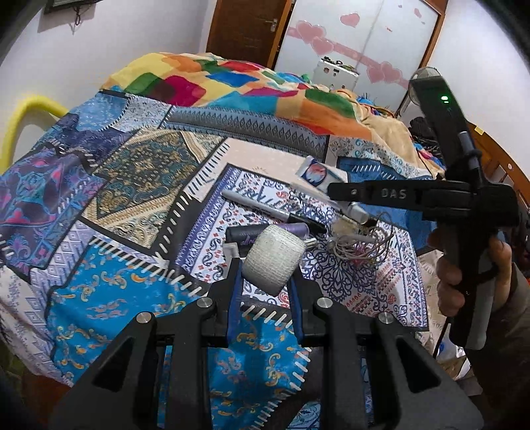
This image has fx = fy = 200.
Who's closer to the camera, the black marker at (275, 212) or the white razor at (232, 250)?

white razor

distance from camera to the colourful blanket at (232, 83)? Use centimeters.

52.3

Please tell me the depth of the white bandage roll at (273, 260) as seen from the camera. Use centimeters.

9.9

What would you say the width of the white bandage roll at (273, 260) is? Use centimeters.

2.5

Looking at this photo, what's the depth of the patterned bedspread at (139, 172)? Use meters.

0.244

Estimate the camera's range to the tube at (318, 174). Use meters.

0.220

